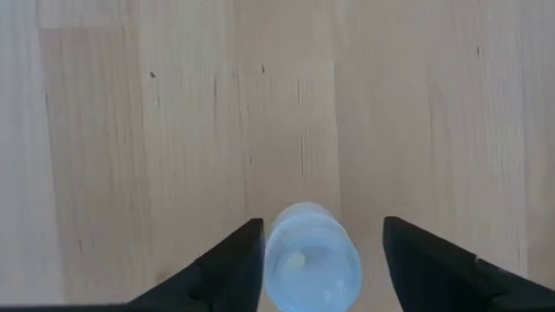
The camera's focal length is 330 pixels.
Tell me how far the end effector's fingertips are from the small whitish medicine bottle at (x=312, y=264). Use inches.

0.6 inches

